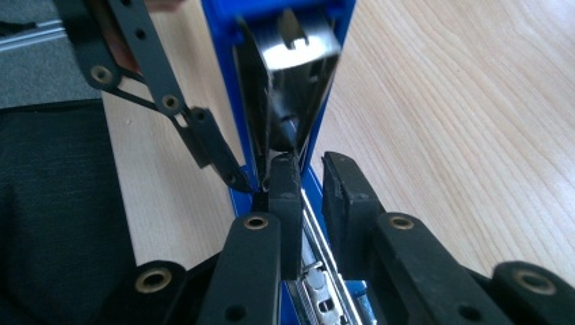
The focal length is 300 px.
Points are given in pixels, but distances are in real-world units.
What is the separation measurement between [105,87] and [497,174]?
213 millimetres

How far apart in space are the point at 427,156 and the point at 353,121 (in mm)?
52

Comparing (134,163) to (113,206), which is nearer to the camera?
(134,163)

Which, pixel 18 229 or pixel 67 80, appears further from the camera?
pixel 67 80

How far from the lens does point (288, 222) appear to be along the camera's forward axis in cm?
7.5

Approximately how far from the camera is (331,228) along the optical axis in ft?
0.285

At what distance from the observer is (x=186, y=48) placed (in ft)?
0.701

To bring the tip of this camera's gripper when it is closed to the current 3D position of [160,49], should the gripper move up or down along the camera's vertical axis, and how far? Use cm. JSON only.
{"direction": "up", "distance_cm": 4.6}

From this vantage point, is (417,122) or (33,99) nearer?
(417,122)

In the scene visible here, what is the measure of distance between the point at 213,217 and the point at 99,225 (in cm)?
10.6

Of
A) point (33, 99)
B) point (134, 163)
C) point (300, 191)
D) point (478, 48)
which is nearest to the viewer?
point (300, 191)

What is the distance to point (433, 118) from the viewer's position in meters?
0.197

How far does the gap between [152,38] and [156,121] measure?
9.7cm

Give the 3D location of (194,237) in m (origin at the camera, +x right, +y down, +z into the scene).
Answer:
(-0.051, 0.042, 0.163)

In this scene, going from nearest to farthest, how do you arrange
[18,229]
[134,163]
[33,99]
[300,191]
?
[300,191]
[134,163]
[18,229]
[33,99]

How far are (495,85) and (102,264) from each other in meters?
0.310

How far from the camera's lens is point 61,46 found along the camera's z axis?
96.0 centimetres

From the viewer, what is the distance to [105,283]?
0.210 meters

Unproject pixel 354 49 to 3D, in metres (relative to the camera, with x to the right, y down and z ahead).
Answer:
(0.050, -0.084, 0.218)

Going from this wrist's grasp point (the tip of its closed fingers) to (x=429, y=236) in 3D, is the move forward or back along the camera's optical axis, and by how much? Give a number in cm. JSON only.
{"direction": "back", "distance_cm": 4.7}

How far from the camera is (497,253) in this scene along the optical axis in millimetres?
165

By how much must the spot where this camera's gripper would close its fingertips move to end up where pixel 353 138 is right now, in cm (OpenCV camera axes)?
(3.4, -2.2, 7.7)

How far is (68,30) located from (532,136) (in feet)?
0.836

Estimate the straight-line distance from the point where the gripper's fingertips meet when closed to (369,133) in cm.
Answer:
9.4

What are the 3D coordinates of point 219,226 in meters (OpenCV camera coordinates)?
(-0.038, 0.036, 0.166)

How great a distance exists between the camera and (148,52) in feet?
0.335

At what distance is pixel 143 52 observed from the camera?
0.101 meters
